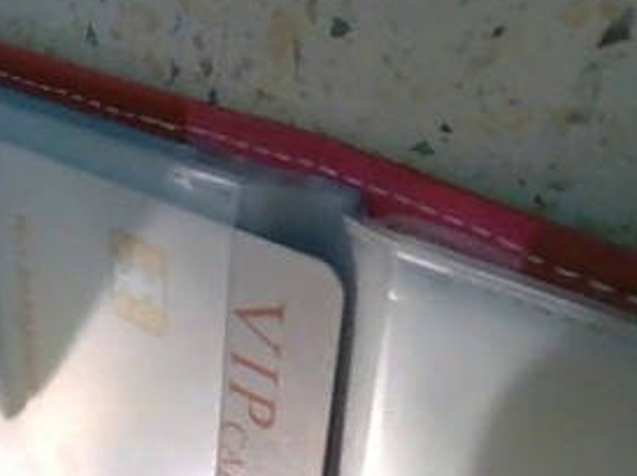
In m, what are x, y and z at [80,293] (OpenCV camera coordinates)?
(-0.030, 0.007, 0.112)

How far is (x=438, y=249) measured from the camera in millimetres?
84

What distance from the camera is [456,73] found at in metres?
0.085

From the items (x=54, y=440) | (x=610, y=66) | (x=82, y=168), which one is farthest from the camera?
(x=54, y=440)

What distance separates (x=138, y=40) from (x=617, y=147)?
2.21 inches

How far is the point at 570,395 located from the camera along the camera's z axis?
78mm

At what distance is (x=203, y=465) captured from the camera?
0.353 feet

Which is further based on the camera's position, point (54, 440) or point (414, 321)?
point (54, 440)

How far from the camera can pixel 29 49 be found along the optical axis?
0.120 metres

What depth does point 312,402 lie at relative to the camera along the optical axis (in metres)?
0.094

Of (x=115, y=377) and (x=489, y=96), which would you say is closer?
(x=489, y=96)

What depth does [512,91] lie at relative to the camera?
0.082m

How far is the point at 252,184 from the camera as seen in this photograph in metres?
0.092

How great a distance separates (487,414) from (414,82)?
0.102 feet

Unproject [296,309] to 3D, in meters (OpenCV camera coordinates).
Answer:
(-0.002, 0.007, 0.092)

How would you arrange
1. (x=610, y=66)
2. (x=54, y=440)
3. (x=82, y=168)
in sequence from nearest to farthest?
(x=610, y=66) → (x=82, y=168) → (x=54, y=440)

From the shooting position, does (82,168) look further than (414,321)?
Yes

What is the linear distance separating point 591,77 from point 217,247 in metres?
0.040

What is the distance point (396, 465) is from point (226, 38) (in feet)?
0.158

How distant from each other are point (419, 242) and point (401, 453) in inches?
0.85

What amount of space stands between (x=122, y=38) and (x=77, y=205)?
21 millimetres

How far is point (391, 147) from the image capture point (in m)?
0.091

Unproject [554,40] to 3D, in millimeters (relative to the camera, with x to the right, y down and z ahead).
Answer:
(19, -16, 79)
